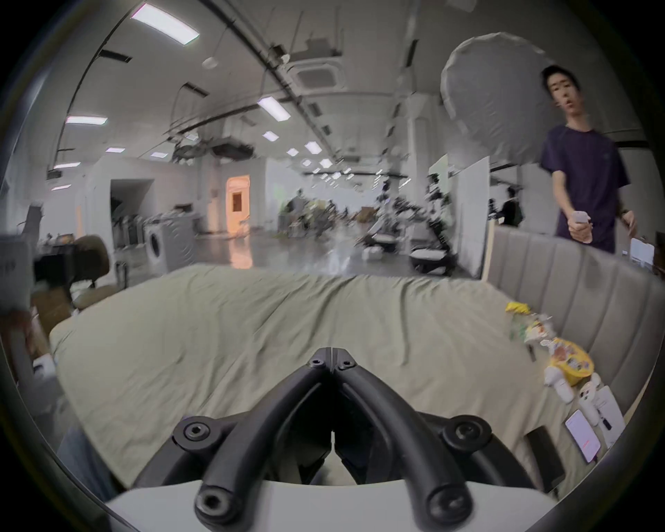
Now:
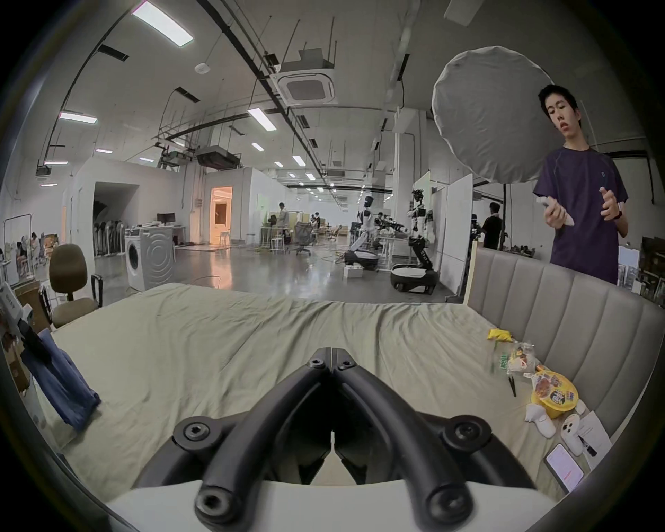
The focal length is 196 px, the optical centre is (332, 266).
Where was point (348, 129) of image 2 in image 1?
[361, 115]
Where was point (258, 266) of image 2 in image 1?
[277, 251]
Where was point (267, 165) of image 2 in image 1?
[282, 154]
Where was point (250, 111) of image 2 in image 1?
[261, 102]
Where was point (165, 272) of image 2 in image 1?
[186, 259]
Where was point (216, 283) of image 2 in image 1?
[237, 266]
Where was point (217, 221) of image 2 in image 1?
[235, 210]
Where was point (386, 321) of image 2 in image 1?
[409, 291]
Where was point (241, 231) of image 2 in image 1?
[259, 218]
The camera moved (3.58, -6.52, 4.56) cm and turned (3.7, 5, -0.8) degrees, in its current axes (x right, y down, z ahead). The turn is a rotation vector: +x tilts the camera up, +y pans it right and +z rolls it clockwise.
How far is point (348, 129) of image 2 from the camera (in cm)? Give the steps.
Same point in image 1: (361, 115)
Lens distortion: too large to triangulate
Estimated depth ≈ 614.1 cm
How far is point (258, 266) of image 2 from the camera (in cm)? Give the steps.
Same point in image 1: (277, 251)
Lens distortion: small
Without the rotation = (277, 251) rotated by (-3.7, -5, 0.8) degrees = (258, 263)
Disparity in y = 263 - 266 = -3 px, too small to triangulate
Estimated depth ≈ 411.9 cm
